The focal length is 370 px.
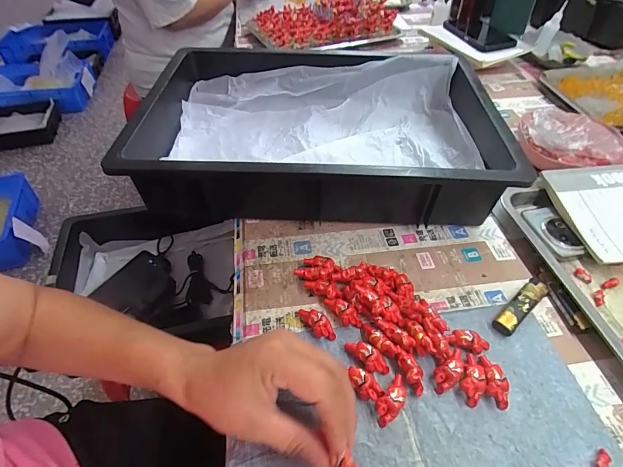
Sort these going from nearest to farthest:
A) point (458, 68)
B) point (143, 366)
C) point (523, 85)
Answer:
point (143, 366) → point (458, 68) → point (523, 85)

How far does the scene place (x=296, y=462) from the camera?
27.7cm

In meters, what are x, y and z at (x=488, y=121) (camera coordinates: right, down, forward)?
(0.221, -0.140, 0.458)

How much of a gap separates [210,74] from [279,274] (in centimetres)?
36.9

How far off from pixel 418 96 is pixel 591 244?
326 mm

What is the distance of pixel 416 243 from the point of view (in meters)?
0.432

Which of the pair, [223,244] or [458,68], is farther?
[223,244]

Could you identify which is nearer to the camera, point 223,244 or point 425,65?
point 425,65

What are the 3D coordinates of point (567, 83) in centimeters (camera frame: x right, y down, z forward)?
(46.2, -27.0, 66.0)

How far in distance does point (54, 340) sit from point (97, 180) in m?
1.573

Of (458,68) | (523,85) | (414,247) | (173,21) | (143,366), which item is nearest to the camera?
(143,366)

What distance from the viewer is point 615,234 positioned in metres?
0.410

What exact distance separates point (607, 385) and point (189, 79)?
2.145 feet

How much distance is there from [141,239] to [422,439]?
654 millimetres

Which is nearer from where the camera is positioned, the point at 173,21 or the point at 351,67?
the point at 351,67

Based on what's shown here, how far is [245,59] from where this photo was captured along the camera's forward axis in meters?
0.576

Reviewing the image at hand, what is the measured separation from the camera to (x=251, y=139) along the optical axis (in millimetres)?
560

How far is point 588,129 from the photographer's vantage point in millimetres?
447

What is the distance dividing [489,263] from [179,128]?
0.461 metres

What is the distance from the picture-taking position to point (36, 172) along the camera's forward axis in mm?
1680

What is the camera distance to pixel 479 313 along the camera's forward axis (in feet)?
1.205

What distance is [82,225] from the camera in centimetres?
71.1

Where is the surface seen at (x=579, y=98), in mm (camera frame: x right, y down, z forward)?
(478, -242, 653)
